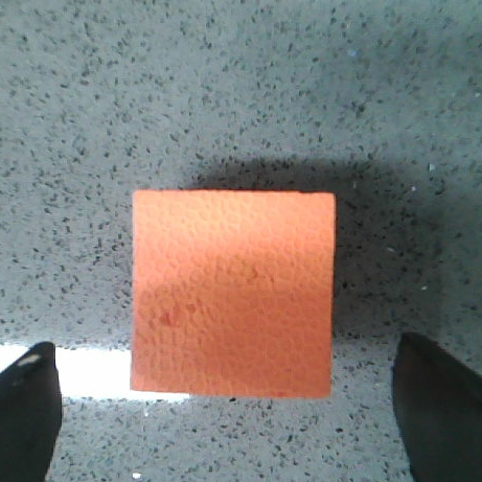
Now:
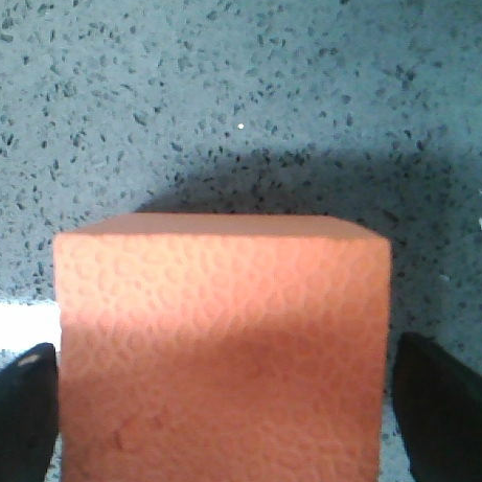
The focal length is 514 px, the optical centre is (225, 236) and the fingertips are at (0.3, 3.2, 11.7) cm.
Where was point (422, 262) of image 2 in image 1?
[374, 238]
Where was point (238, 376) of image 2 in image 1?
[243, 278]
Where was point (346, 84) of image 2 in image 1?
[317, 114]
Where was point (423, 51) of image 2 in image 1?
[370, 93]
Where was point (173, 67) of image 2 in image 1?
[198, 102]
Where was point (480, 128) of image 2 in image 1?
[411, 144]
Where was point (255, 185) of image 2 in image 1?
[254, 183]
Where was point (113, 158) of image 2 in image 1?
[155, 164]
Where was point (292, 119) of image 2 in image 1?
[280, 138]
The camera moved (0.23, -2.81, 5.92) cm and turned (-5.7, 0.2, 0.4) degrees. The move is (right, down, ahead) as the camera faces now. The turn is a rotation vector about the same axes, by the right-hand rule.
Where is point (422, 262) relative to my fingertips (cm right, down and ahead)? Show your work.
In image 1: (374, 238)
Lens distortion: small
Without the rotation = (374, 238) rotated by (5.7, -0.2, -0.4) degrees = (373, 186)
Shift in y = 186 - 262 = -76 px
Pixels from centre = 186 - 236 = -50 px
Depth = (focal length * move down - pixels from centre * move ahead) / shift = (514 * (-2.81) - (-50) * 5.92) / (-76) = (-1444.34 - (-296)) / (-76) = -1148.34 / (-76) = 15.1 cm
Right of the camera = (x - centre x) * depth / focal length = (422 - 225) * 15.1 / 514 = 5.8 cm
Down from the camera = (y - centre y) * depth / focal length = (262 - 236) * 15.1 / 514 = 0.8 cm
From the fingertips = (right, down, depth) - fingertips = (5.8, 0.8, 15.1) - (0.3, 3.2, 11.7) = (5.5, -2.4, 3.4) cm
Would closing now pinch that exact spot? no
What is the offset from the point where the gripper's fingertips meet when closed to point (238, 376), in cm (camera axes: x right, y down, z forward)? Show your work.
In image 1: (243, 278)
Lens distortion: small
Without the rotation = (243, 278) rotated by (5.7, -0.2, -0.4) degrees = (241, 227)
Shift in y = 227 - 376 = -149 px
Pixels from centre = 227 - 236 = -9 px
Depth = (focal length * move down - pixels from centre * move ahead) / shift = (514 * (-2.81) - (-9) * 5.92) / (-149) = (-1444.34 - (-53.28)) / (-149) = -1391.06 / (-149) = 9.3 cm
Right of the camera = (x - centre x) * depth / focal length = (238 - 225) * 9.3 / 514 = 0.2 cm
Down from the camera = (y - centre y) * depth / focal length = (376 - 236) * 9.3 / 514 = 2.5 cm
From the fingertips = (right, down, depth) - fingertips = (0.2, 2.5, 9.3) - (0.3, 3.2, 11.7) = (-0.1, -0.7, -2.4) cm
Would closing now pinch that exact spot? maybe
